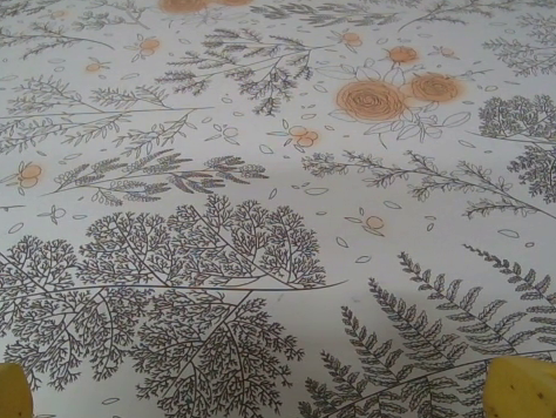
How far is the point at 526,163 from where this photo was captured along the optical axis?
24.0cm

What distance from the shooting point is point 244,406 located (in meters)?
0.158

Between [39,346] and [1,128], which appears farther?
[1,128]

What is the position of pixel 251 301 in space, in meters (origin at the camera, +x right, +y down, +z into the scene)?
(-0.011, 0.037, 0.185)

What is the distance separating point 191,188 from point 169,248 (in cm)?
3.7

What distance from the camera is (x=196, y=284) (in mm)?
190

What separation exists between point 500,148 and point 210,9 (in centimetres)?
23.0

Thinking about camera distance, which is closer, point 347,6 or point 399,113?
point 399,113

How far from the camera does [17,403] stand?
87 millimetres

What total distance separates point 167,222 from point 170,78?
11.8 centimetres

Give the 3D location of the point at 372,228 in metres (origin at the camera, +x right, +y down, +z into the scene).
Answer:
(0.043, 0.009, 0.210)

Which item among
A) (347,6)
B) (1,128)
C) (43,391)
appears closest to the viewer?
(43,391)

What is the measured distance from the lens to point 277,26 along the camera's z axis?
330 millimetres

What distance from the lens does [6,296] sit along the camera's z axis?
0.184 meters

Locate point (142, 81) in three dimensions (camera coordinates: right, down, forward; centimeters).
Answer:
(-8.6, -8.1, 28.5)

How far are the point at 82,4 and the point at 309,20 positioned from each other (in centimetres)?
18.1

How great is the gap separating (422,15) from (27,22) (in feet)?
0.974

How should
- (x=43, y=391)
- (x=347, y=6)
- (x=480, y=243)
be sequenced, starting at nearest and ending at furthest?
(x=43, y=391) → (x=480, y=243) → (x=347, y=6)

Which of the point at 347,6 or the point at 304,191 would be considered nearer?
the point at 304,191

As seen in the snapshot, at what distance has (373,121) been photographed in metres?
0.260

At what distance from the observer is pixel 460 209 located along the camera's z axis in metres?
0.219

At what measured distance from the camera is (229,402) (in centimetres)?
15.9

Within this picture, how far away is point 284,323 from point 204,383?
0.123ft
